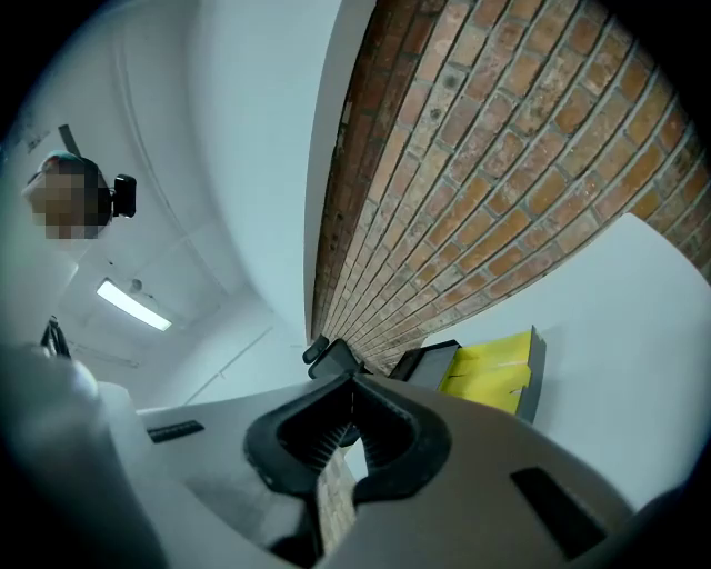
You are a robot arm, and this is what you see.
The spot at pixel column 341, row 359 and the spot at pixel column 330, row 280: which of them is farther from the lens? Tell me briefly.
That's the spot at pixel column 341, row 359.
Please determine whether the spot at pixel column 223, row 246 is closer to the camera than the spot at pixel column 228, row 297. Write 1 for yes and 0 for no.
1
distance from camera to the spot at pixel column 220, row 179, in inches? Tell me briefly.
About 34.8in.
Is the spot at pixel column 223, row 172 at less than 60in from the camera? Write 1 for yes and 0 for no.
1
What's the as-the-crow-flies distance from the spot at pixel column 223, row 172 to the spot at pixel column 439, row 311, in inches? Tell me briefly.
I'd say 57.2in.
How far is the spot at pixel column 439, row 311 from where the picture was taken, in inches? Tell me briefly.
23.6in or so.
